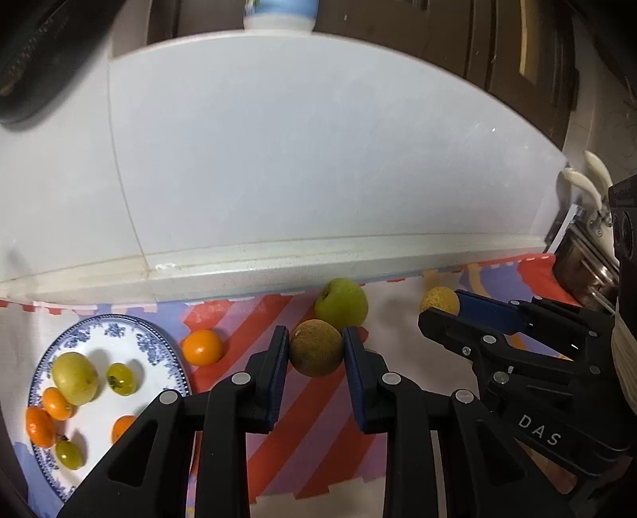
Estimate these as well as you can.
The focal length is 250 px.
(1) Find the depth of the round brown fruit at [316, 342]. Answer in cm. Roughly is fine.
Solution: 11 cm.
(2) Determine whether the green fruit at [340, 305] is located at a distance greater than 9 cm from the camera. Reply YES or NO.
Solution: YES.
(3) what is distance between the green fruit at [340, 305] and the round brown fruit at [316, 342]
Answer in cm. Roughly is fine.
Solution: 10 cm.
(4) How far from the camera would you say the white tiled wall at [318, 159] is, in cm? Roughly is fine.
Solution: 18 cm.
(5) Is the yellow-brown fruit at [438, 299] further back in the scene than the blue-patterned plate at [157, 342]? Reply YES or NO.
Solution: NO.
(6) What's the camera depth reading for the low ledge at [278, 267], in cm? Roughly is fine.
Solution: 23 cm.
